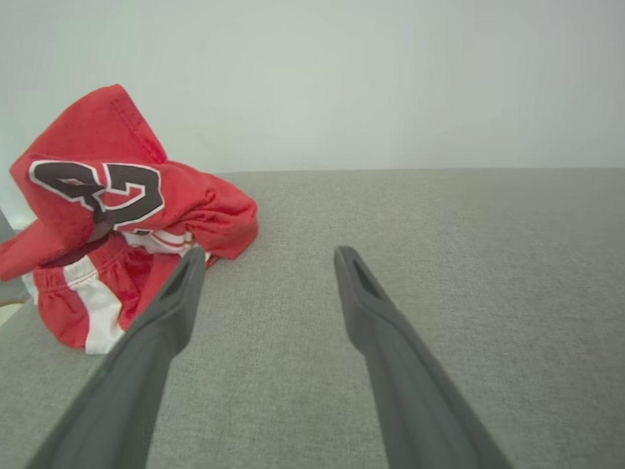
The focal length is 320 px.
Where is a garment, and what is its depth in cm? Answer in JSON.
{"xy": [96, 176], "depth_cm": 21.4}
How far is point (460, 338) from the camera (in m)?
0.212
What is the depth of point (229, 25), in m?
0.561
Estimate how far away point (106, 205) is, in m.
0.225
